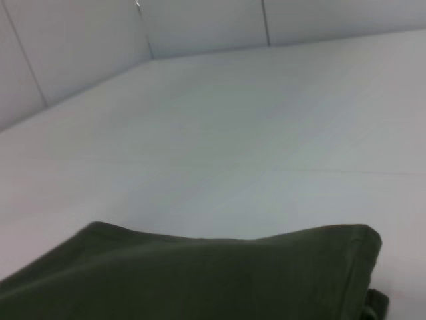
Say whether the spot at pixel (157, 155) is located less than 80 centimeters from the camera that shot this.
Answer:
Yes
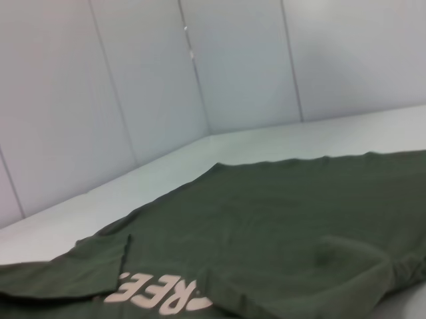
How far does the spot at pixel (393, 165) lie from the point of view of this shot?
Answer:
67.7 centimeters
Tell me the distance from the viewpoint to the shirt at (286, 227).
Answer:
52.5 centimeters
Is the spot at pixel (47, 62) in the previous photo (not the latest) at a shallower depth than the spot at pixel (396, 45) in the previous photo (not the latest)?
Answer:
No
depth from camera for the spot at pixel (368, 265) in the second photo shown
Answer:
38.7 centimeters
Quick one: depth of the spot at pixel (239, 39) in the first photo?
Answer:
103.0 centimeters
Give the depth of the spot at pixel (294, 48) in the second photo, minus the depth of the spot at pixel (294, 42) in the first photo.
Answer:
30.1 centimeters
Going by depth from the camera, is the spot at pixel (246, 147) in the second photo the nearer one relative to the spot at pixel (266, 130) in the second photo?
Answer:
Yes
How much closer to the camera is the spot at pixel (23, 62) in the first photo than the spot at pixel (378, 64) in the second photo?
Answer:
22.8 centimeters
